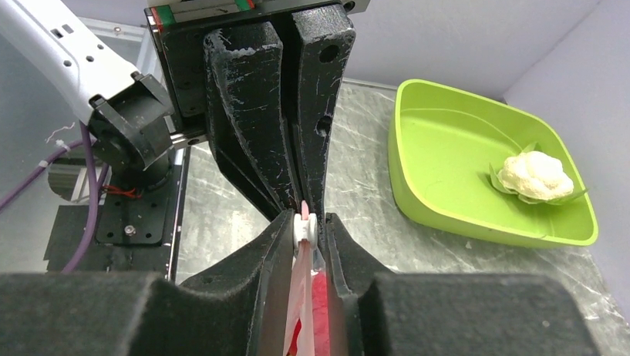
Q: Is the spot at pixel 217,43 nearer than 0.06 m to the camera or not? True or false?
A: false
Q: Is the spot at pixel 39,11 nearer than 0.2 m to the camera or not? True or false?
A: false
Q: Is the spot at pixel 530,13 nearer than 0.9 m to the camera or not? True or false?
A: true
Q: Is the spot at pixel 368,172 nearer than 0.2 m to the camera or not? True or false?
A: false
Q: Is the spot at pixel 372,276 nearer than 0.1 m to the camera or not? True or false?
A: true
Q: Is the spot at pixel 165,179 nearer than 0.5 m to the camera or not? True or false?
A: true
